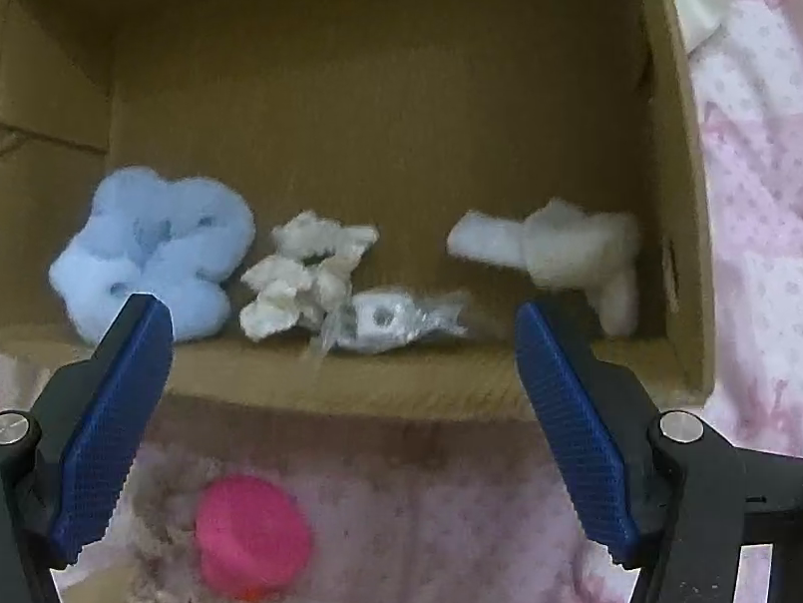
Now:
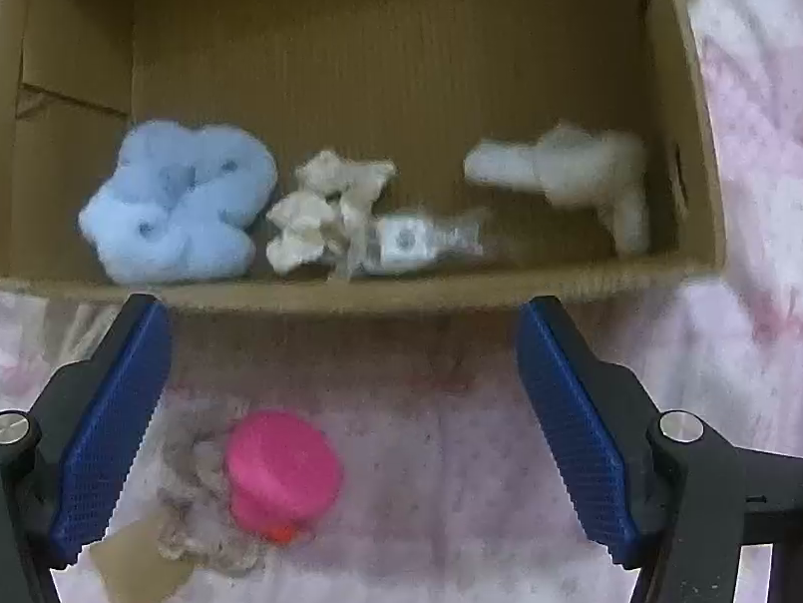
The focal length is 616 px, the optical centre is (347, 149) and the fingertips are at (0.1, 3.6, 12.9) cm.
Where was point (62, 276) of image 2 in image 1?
[31, 333]
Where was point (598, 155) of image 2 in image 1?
[588, 236]
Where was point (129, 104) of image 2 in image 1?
[107, 143]
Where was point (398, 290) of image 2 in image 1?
[373, 368]
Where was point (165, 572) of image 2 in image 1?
out of view
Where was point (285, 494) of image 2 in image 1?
[255, 555]
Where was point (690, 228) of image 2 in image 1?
[680, 323]
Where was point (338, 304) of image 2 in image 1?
[312, 377]
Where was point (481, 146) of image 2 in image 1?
[467, 218]
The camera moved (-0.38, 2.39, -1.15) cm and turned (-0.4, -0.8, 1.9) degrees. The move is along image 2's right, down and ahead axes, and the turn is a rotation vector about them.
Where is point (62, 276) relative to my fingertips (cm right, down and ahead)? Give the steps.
In image 1: (31, 333)
Lens distortion: too large to triangulate
Depth: about 28.2 cm
Right of the camera: about -14.4 cm
Down from the camera: about 6.4 cm
Offset = (right, down, depth) - fingertips = (-14.4, 6.4, 28.2) - (0.1, 3.6, 12.9) = (-14.5, 2.8, 15.3) cm
Between the fingers? no
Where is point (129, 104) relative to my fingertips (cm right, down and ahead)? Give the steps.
In image 1: (107, 143)
Lens distortion: small
Without the rotation = (107, 143) rotated by (0.4, 0.8, -1.9) degrees = (117, 147)
Shift in y = 147 - 104 = 43 px
Pixels from centre = 147 - 149 = -2 px
Depth = (focal length * move down - pixels from centre * move ahead) / shift = (616 * 2.39 - (-2) * (-1.15)) / 43 = (1472.24 - 2.3) / 43 = 1469.94 / 43 = 34.2 cm
Right of the camera: about -12.7 cm
Down from the camera: about -2.6 cm
Offset = (right, down, depth) - fingertips = (-12.7, -2.6, 34.2) - (0.1, 3.6, 12.9) = (-12.8, -6.2, 21.3) cm
Between the fingers? no
